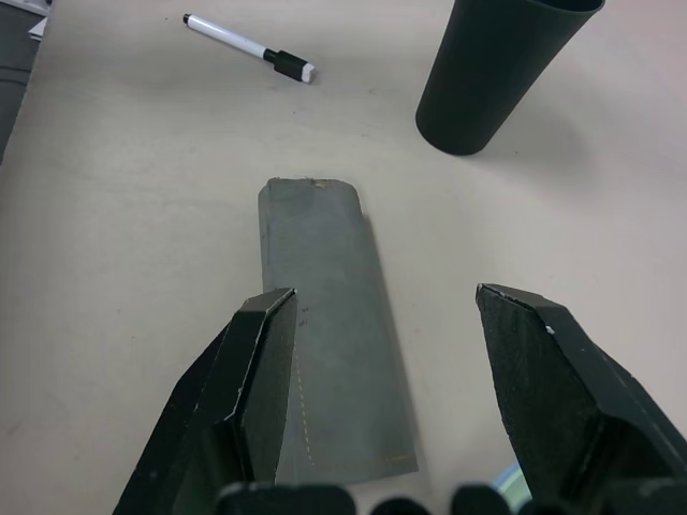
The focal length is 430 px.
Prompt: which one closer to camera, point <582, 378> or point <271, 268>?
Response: Point <582, 378>

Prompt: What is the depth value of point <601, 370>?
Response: 64 mm

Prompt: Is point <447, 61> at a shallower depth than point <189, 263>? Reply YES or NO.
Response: NO

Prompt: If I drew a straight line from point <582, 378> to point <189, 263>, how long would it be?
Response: 173 mm

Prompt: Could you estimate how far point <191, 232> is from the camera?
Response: 207 mm

